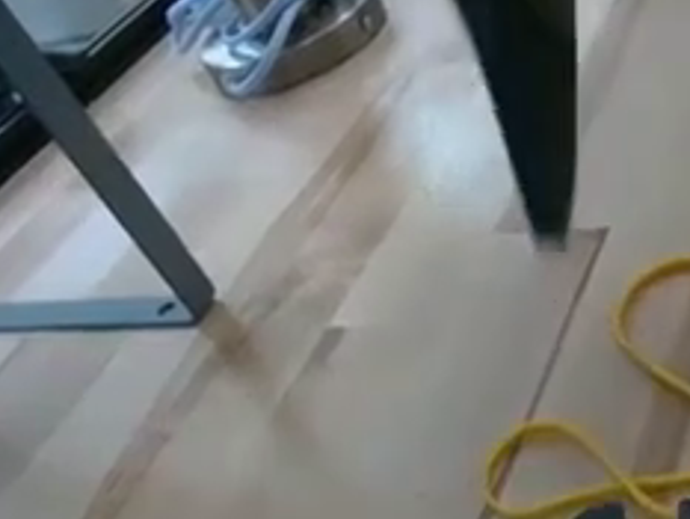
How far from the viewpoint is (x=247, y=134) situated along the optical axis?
476 mm

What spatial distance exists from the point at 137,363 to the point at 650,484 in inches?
7.99

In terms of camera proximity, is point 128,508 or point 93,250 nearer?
point 128,508

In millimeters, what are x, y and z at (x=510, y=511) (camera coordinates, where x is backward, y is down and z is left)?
(-223, 60, -39)

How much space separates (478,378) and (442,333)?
0.088 ft

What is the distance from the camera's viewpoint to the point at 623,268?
277 mm

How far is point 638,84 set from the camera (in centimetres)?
36.0

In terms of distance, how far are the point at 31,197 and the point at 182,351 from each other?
0.704 ft

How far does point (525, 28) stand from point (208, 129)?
0.318 m

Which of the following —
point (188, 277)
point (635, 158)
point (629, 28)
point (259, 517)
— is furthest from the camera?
point (629, 28)

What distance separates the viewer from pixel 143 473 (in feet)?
0.998

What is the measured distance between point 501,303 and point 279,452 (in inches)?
3.09

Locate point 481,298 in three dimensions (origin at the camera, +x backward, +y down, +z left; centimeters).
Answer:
(-29.8, 1.2, -4.2)

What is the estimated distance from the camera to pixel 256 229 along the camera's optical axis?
1.307ft

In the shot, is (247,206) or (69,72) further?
(69,72)

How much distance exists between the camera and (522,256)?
305mm

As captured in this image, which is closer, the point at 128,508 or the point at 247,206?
the point at 128,508

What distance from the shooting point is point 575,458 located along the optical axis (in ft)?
0.751

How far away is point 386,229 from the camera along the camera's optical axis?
0.355 m

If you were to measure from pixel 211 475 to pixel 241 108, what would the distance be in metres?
0.258

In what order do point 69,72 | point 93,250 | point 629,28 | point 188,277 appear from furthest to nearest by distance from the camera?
point 69,72 → point 93,250 → point 629,28 → point 188,277

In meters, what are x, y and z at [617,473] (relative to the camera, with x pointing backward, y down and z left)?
(-0.217, 0.050, -0.064)

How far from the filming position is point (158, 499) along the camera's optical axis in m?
0.291
